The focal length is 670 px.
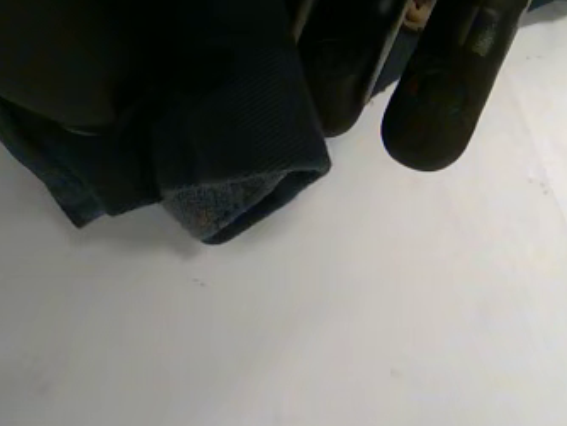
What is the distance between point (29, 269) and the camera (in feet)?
0.43

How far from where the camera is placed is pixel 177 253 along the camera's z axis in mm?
150

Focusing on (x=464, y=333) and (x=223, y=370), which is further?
(x=464, y=333)

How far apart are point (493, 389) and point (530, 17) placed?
13.5 centimetres

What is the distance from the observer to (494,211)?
0.22 meters

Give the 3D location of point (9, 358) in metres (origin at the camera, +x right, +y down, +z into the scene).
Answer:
(-0.053, 0.028, 0.127)

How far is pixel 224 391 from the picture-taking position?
151 mm

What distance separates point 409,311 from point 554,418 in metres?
0.06

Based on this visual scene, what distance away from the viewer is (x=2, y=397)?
125mm

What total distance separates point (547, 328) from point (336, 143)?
0.10 meters

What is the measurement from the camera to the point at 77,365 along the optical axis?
0.440ft

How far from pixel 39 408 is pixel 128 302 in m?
0.03

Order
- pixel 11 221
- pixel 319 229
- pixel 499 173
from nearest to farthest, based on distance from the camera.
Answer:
pixel 11 221 < pixel 319 229 < pixel 499 173

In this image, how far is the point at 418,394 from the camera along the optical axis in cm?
18.4

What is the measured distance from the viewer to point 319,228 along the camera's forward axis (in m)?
0.17

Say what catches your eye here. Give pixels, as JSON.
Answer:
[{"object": "bunched hem", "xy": [228, 158]}]

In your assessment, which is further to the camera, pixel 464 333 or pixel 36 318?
pixel 464 333

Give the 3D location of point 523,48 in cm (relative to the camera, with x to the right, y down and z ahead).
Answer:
(8.6, -5.9, 24.3)
